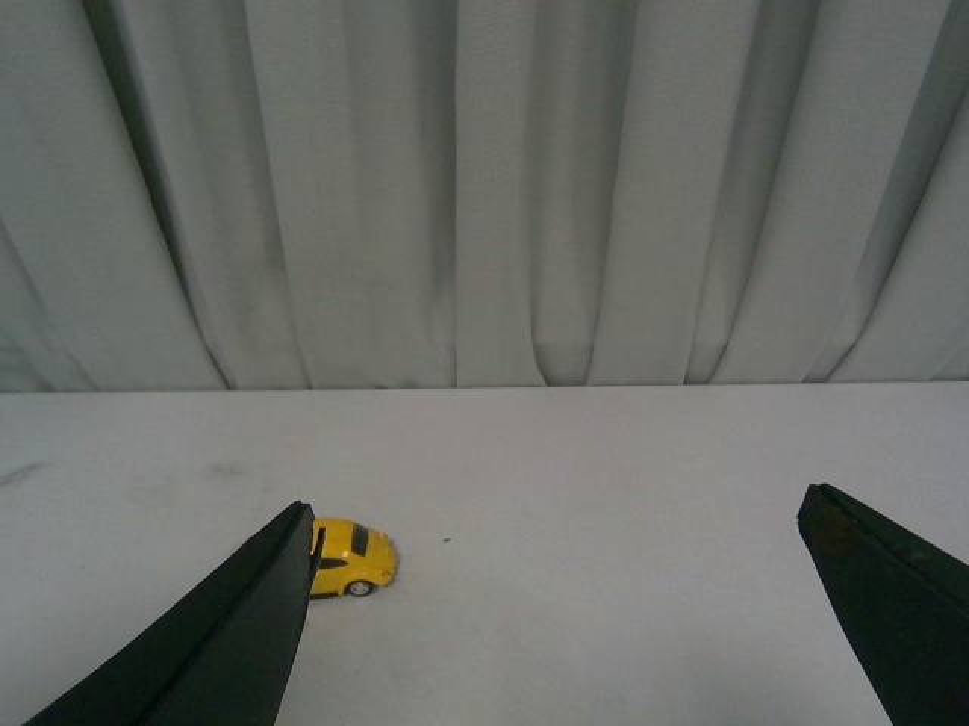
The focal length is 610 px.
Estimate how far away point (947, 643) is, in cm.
7.2
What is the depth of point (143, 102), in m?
0.41
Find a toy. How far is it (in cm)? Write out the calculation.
Position in the image: (358, 563)
Endpoints: (353, 522), (353, 595)
Size in the image = 595 - 522 = 73 px
Actual size: about 4.5 cm
Depth = focal length * actual size / size in the image = 610 * 4.5 / 73 = 37.6 cm
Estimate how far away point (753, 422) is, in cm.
55.2
